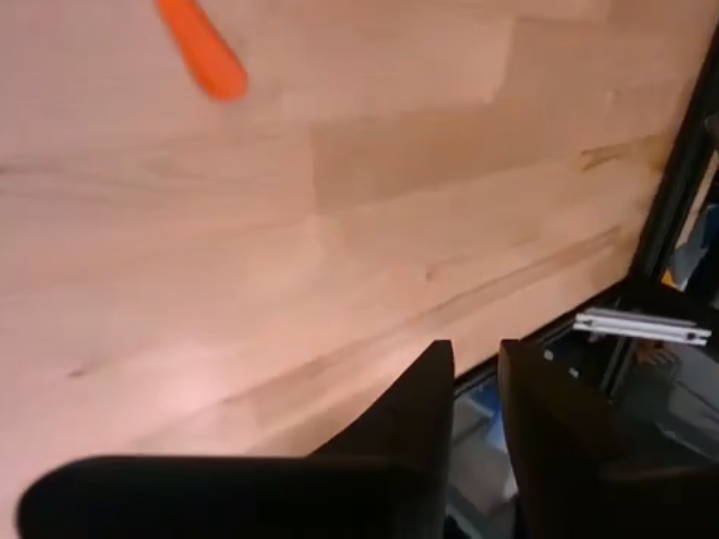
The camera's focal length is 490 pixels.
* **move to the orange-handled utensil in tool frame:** 9 centimeters left / 7 centimeters up / 9 centimeters forward
